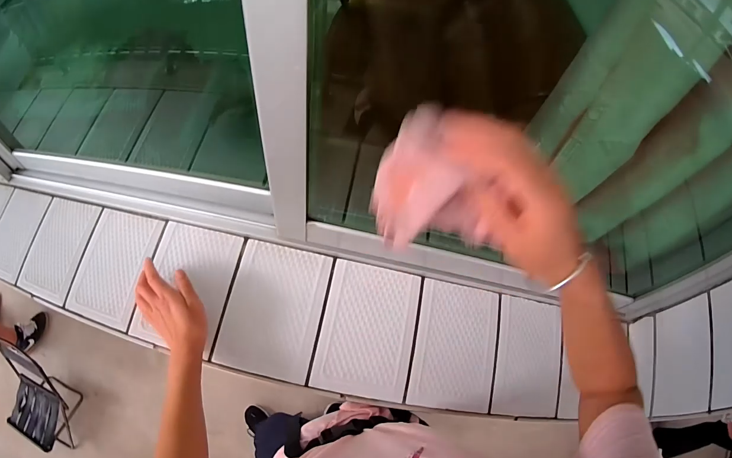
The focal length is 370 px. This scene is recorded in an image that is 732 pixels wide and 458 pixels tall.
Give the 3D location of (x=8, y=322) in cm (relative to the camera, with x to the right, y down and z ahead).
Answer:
(-170.9, 43.8, 107.8)

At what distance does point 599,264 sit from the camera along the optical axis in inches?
25.07

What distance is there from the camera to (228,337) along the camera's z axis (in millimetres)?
484

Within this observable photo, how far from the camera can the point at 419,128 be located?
9.17 inches

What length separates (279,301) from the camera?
0.52m

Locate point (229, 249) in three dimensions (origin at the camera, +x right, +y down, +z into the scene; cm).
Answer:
(-21.0, 3.1, 53.9)

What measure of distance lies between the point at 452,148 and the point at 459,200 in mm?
45

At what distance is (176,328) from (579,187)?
629 millimetres

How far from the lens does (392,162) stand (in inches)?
9.62

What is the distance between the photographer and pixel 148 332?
45.9 centimetres

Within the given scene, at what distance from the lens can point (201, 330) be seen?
1.350ft

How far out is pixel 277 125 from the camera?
31.2 cm

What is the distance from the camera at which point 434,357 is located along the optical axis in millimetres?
520

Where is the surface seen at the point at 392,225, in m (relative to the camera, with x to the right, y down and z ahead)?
(0.019, -0.002, 0.262)
